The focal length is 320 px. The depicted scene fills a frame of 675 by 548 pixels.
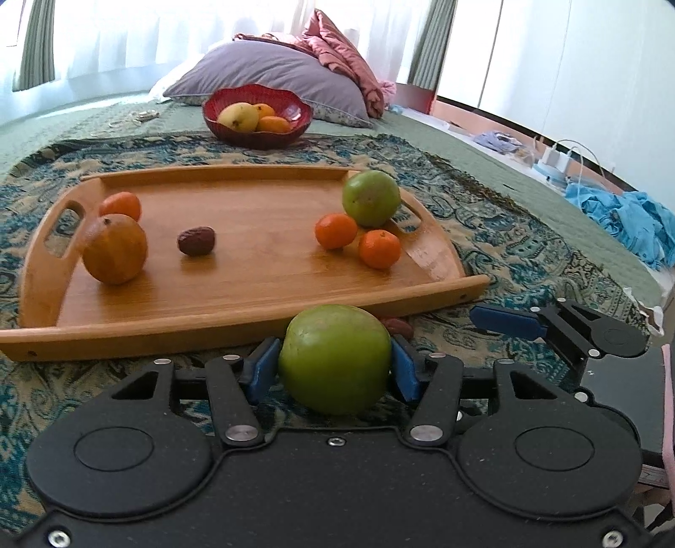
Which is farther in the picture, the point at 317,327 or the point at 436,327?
the point at 436,327

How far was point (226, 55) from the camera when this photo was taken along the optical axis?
837mm

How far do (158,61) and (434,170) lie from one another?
1487 millimetres

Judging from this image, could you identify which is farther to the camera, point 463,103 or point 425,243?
point 463,103

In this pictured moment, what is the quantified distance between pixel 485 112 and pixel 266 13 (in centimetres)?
120.6

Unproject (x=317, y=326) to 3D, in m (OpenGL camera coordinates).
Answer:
(-0.008, -0.026, -0.132)

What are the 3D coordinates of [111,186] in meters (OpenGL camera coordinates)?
(-0.266, 0.093, -0.294)

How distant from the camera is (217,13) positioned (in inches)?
43.46

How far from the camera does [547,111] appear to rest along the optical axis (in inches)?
38.77

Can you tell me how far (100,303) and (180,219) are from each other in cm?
12.4

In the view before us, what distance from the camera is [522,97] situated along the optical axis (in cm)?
107.3

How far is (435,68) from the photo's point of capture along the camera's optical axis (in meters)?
1.53

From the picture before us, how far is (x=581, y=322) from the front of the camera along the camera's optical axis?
0.16 m

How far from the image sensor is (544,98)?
3.206 ft

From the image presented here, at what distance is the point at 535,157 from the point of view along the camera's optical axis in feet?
3.26

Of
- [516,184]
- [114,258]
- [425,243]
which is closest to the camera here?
[114,258]

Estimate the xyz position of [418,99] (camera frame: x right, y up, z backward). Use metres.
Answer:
(0.522, 1.045, -1.748)

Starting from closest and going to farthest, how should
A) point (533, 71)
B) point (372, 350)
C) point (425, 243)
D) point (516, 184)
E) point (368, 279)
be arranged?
point (372, 350)
point (368, 279)
point (425, 243)
point (516, 184)
point (533, 71)

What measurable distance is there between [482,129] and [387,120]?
0.58 meters

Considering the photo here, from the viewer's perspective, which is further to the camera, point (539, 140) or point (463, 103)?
point (463, 103)

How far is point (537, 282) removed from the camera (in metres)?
0.31

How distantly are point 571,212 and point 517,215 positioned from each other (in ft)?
0.93

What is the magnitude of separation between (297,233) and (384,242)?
0.08m
